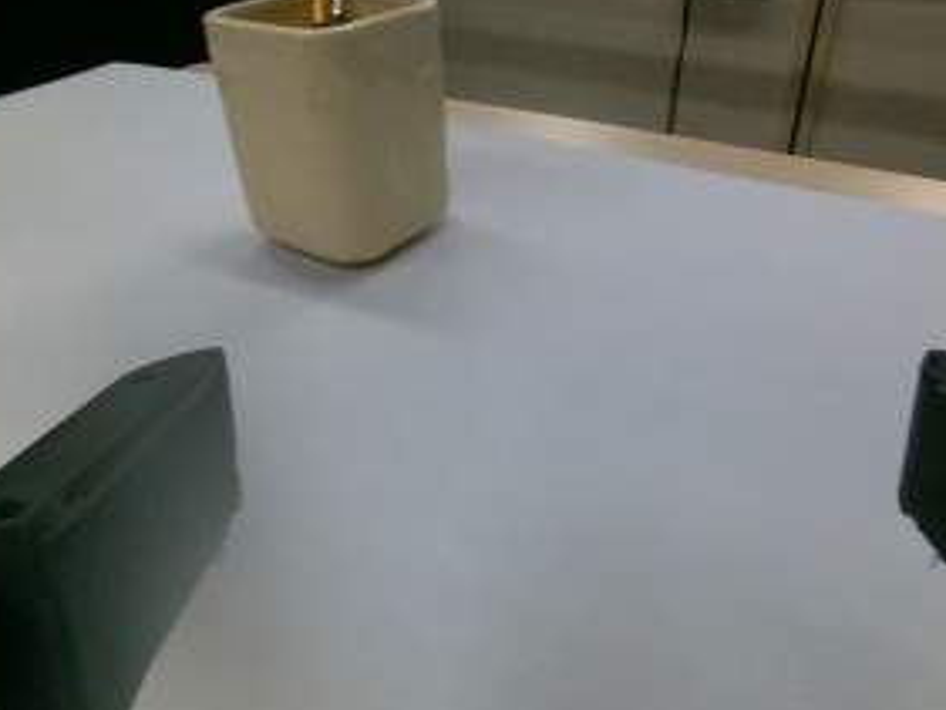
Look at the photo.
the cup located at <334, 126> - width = 9.7 cm
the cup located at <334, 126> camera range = 30.5 cm
